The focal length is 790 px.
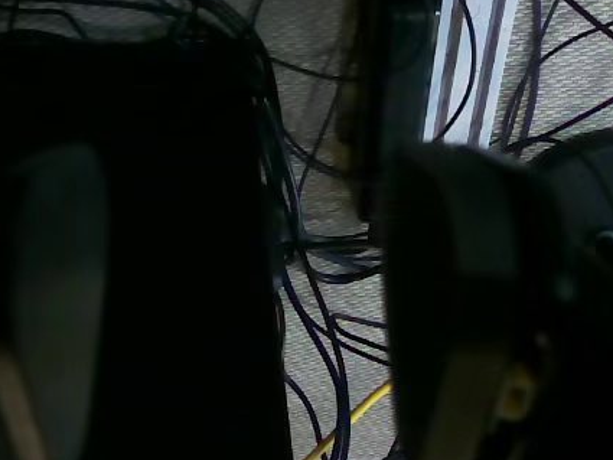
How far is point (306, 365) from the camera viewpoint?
767 mm

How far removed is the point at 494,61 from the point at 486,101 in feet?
0.118

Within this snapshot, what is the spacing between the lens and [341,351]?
75.2 cm

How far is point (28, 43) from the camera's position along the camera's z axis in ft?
2.042

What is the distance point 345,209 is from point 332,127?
8.2cm

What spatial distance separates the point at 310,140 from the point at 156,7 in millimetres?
180

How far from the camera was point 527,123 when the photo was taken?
70.9 cm

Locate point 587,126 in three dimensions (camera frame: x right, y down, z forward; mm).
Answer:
(251, -93, 721)

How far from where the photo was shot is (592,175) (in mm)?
712

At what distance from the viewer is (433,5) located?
0.602 m

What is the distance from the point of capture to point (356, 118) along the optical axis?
68.7cm

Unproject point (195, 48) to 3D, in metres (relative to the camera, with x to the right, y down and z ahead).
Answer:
(-0.092, -0.148, 0.638)

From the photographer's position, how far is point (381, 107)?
0.650 meters

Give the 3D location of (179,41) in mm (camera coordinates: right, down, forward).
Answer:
(-105, -155, 642)

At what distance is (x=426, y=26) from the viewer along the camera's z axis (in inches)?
23.95

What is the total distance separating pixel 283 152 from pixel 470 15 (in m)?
0.195
